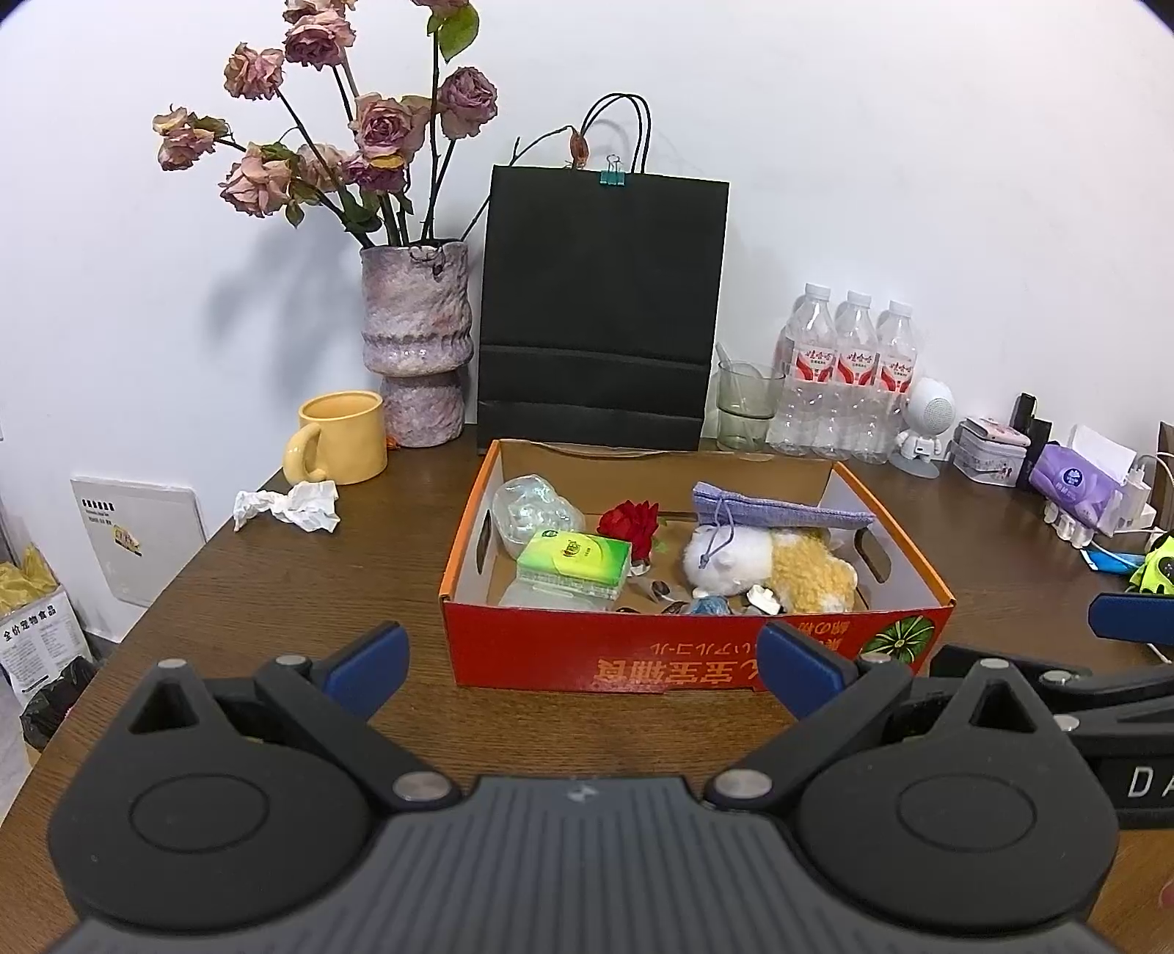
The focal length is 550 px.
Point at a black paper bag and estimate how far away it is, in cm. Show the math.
Pixel: (601, 279)
Opposite edges: (482, 305), (715, 321)
Apparent size = √((715 − 482)² + (321 − 305)²) = 234 px
Real size ≈ 24.8 cm
Depth = focal length × real size / apparent size = 550 × 24.8 / 234 = 58.3 cm
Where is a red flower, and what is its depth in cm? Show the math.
Pixel: (629, 521)
Opposite edges: (600, 519), (654, 534)
Apparent size = √((654 − 600)² + (534 − 519)²) = 56 px
Real size ≈ 4.5 cm
Depth = focal length × real size / apparent size = 550 × 4.5 / 56 = 44.2 cm
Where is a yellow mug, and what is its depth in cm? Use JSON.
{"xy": [340, 445], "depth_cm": 52.4}
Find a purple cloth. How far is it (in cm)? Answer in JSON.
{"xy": [715, 505], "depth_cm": 41.1}
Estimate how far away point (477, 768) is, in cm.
27.1
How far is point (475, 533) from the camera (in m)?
0.373
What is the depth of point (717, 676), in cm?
31.8
